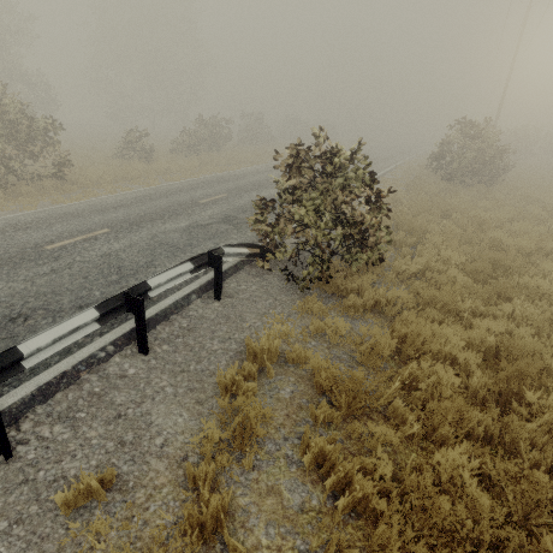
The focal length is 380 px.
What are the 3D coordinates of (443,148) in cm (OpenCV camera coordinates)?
(891, -685, 2097)

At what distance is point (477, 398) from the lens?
4856 millimetres

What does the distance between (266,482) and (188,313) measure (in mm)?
3435

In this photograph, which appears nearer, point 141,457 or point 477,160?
point 141,457

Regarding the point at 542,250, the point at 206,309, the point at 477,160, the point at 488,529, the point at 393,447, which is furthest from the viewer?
the point at 477,160

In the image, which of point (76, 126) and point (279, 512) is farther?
point (76, 126)

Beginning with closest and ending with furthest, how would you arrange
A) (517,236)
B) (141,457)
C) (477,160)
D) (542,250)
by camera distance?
(141,457) → (542,250) → (517,236) → (477,160)

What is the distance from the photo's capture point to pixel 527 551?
3.14m

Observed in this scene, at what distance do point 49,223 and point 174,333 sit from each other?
656 centimetres

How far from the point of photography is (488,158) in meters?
19.6

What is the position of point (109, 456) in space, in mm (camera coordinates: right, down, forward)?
(-1628, 1756, 3685)

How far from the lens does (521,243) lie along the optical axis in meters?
9.95

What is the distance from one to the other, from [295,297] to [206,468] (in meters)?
4.19

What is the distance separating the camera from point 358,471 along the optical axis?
3.63 m

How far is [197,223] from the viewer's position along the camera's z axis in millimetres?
10763

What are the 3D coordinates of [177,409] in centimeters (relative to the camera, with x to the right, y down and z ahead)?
(-114, 152, 433)

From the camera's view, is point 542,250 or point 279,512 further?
point 542,250

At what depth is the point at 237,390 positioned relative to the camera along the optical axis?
4588mm

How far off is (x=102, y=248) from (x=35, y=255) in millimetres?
1275

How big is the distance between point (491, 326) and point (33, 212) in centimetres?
1215

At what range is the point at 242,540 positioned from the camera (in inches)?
119

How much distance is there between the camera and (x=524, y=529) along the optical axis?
11.3 feet

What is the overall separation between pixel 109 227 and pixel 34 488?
296 inches
